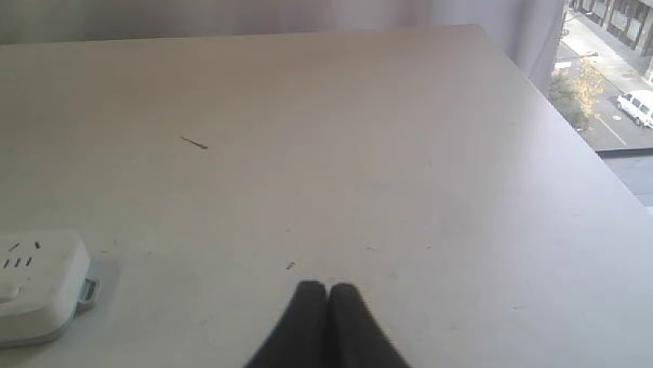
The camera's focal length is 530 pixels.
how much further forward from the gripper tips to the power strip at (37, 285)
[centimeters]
16.0
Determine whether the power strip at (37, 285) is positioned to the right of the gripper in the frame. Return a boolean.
False
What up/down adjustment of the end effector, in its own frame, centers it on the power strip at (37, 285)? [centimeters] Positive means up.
-9.2
